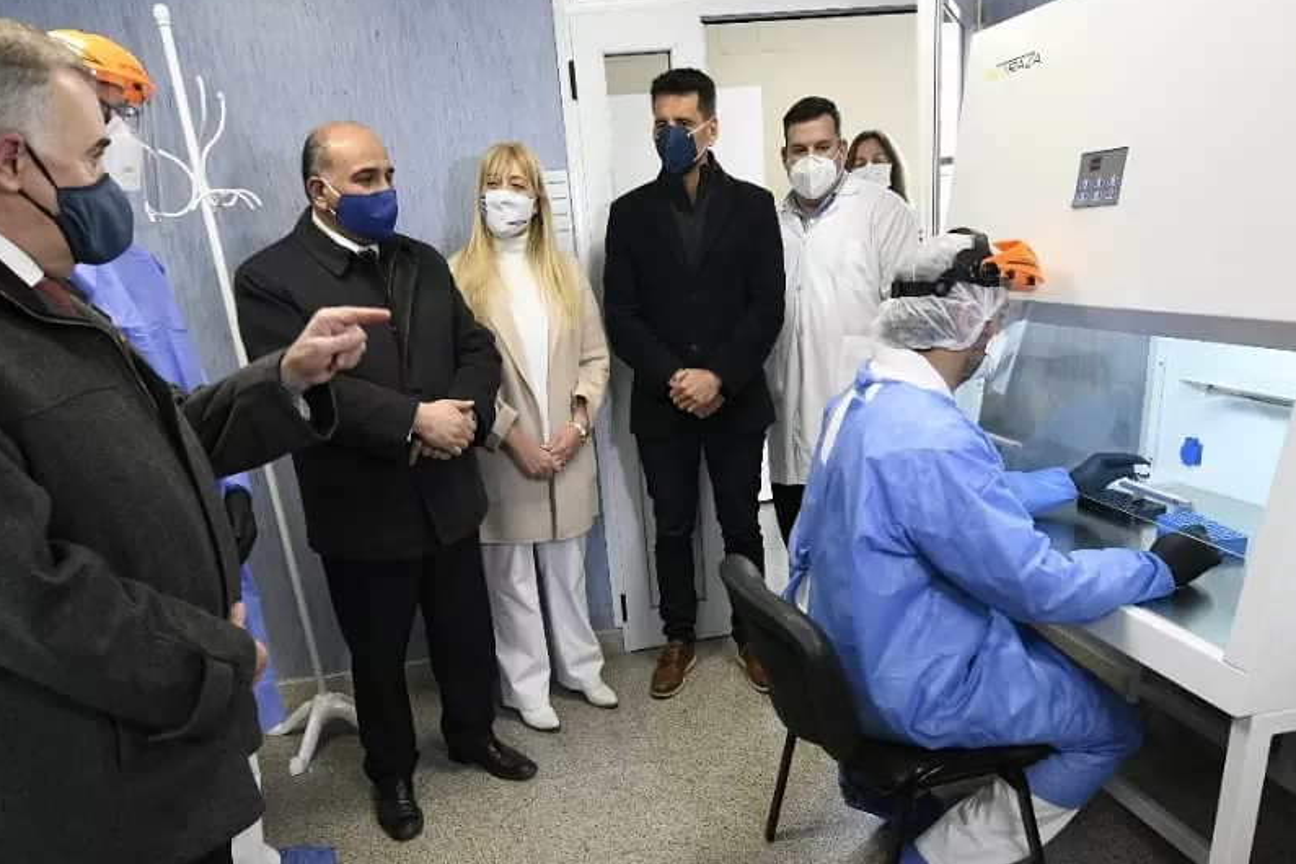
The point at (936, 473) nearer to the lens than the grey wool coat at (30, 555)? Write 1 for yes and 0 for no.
0
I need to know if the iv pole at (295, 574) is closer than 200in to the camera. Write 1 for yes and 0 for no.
1
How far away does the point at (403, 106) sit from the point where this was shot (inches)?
It's roughly 123.3in from the lens.
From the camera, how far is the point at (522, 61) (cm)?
Its depth is about 316.7cm.
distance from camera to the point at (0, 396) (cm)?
Roughly 132.6cm from the viewpoint.
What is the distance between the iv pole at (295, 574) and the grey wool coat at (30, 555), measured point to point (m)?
Around 1.823m.
